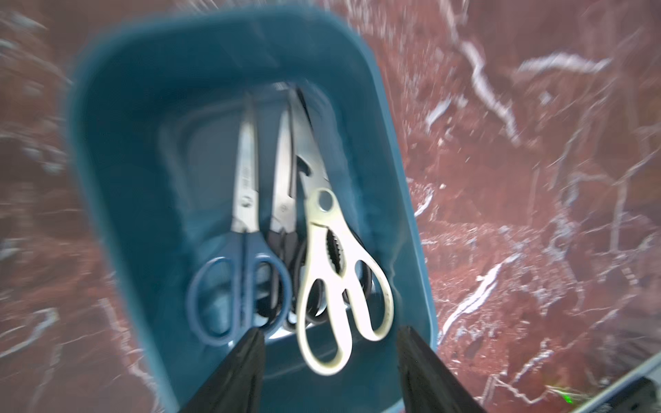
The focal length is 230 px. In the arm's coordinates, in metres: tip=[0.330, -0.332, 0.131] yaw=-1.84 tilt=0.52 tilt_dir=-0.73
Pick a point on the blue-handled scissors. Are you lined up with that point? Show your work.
Blue-handled scissors: at (246, 251)
Going straight down, the gripper lands at: (307, 285)
Gap right in the picture ≈ -0.040 m
Gap up in the picture ≈ 0.019 m
Picture right, in the arm's axes = (cos(yaw), sin(yaw)) = (cos(-1.84), sin(-1.84)) = (-0.266, -0.964)
Picture up, in the arm's axes = (-sin(yaw), cos(yaw)) = (0.964, -0.266)
Move = gap right * picture right + gap up * picture up = -0.040 * (-0.266, -0.964) + 0.019 * (0.964, -0.266) = (0.029, 0.034) m
Target = tip + move = (0.330, -0.332) + (0.029, 0.034) = (0.359, -0.298) m
Length of the move = sqrt(0.029^2 + 0.034^2) = 0.045 m
Lined up (within 0.02 m)? 0.045 >= 0.02, so no
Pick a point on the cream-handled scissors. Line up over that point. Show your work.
Cream-handled scissors: at (324, 217)
Going straight down, the gripper lands at: (307, 285)
Gap right in the picture ≈ 0.016 m
Gap up in the picture ≈ 0.041 m
Picture right, in the arm's axes = (cos(yaw), sin(yaw)) = (cos(-1.84), sin(-1.84)) = (-0.266, -0.964)
Picture up, in the arm's axes = (-sin(yaw), cos(yaw)) = (0.964, -0.266)
Move = gap right * picture right + gap up * picture up = 0.016 * (-0.266, -0.964) + 0.041 * (0.964, -0.266) = (0.035, -0.026) m
Target = tip + move = (0.330, -0.332) + (0.035, -0.026) = (0.365, -0.358) m
Length of the move = sqrt(0.035^2 + (-0.026)^2) = 0.044 m
Already lined up (within 0.02 m)? 0.044 >= 0.02, so no
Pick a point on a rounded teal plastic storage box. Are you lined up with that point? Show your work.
Rounded teal plastic storage box: at (168, 65)
Going straight down, the gripper lands at: (307, 285)
Gap right in the picture ≈ -0.082 m
Gap up in the picture ≈ 0.127 m
Picture right, in the arm's axes = (cos(yaw), sin(yaw)) = (cos(-1.84), sin(-1.84)) = (-0.266, -0.964)
Picture up, in the arm's axes = (-sin(yaw), cos(yaw)) = (0.964, -0.266)
Move = gap right * picture right + gap up * picture up = -0.082 * (-0.266, -0.964) + 0.127 * (0.964, -0.266) = (0.144, 0.045) m
Target = tip + move = (0.330, -0.332) + (0.144, 0.045) = (0.474, -0.287) m
Length of the move = sqrt(0.144^2 + 0.045^2) = 0.151 m
Lined up (within 0.02 m)? 0.151 >= 0.02, so no
